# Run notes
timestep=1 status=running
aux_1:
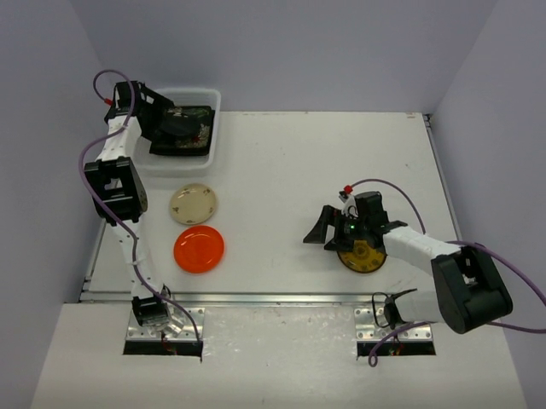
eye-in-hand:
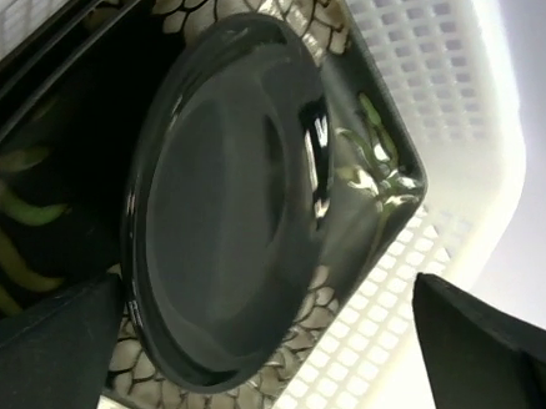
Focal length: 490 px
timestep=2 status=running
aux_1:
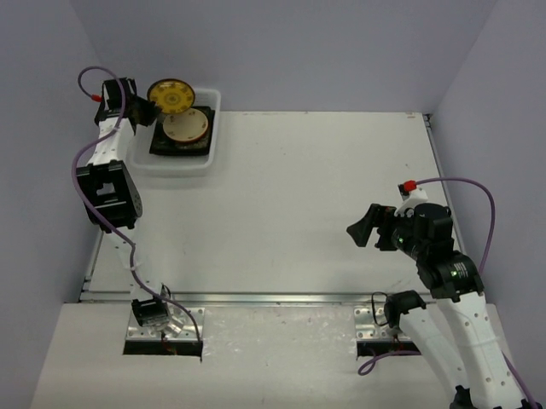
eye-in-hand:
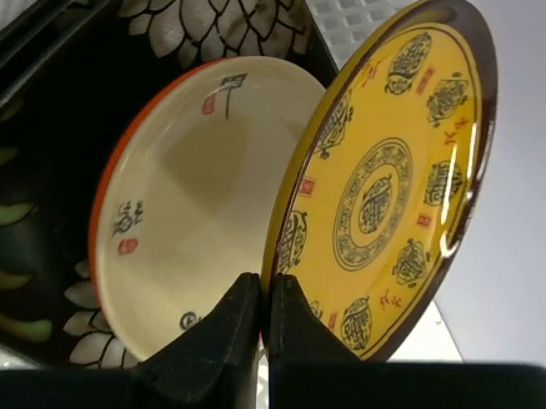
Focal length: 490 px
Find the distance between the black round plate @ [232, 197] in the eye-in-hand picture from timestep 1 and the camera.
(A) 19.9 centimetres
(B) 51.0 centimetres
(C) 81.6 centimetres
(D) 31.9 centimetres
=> (A) 19.9 centimetres
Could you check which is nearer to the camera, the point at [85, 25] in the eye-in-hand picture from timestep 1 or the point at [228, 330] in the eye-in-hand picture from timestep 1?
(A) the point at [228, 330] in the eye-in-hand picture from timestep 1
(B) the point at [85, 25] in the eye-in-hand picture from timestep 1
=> (B) the point at [85, 25] in the eye-in-hand picture from timestep 1
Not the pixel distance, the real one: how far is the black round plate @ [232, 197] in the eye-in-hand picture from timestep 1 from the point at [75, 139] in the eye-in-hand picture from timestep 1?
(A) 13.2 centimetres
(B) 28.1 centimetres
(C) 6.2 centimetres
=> (C) 6.2 centimetres
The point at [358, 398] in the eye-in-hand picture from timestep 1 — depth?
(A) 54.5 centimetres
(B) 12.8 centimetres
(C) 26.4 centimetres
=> (C) 26.4 centimetres
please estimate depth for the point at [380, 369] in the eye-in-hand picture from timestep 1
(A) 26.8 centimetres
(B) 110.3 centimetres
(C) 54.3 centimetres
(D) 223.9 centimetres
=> (A) 26.8 centimetres
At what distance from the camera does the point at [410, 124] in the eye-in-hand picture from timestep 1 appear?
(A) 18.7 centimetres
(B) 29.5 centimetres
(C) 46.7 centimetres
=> (B) 29.5 centimetres
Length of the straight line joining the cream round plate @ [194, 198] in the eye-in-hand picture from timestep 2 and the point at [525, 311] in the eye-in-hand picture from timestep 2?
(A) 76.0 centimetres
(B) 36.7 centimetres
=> (B) 36.7 centimetres
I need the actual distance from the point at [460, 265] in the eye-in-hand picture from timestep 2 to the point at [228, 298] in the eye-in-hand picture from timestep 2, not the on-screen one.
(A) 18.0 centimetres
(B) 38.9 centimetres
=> (B) 38.9 centimetres
